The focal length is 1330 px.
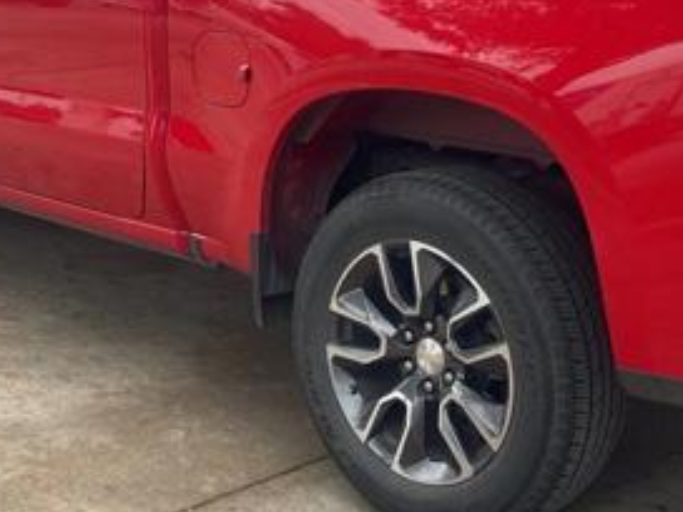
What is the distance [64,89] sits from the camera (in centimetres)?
372

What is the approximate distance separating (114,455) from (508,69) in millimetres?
1523

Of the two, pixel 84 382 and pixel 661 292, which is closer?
pixel 661 292

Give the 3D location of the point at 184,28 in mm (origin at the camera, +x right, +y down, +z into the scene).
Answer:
(-393, -570, 3314)

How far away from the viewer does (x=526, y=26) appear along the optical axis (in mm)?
2590

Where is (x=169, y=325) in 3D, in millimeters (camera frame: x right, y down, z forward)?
(-575, 228, 4525)

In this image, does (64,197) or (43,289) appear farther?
(43,289)

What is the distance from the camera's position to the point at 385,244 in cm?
299

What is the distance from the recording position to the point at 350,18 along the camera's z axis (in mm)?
2916

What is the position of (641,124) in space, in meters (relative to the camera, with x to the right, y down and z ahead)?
(0.56, -0.25, 2.44)

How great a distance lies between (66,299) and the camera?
473 cm

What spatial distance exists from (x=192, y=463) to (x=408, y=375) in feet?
2.28

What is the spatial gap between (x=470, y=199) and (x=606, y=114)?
17.0 inches

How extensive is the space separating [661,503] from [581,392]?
0.74 metres

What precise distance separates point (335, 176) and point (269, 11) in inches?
20.3

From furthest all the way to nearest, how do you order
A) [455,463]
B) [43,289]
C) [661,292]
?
[43,289] → [455,463] → [661,292]

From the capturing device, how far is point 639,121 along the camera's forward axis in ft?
8.01

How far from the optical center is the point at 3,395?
12.6 ft

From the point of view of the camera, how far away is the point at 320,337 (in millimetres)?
3180

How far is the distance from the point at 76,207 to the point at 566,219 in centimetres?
160

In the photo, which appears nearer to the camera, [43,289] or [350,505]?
[350,505]

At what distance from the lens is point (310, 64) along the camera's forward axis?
301cm

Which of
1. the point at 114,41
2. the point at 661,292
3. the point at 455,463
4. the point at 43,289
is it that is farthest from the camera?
the point at 43,289
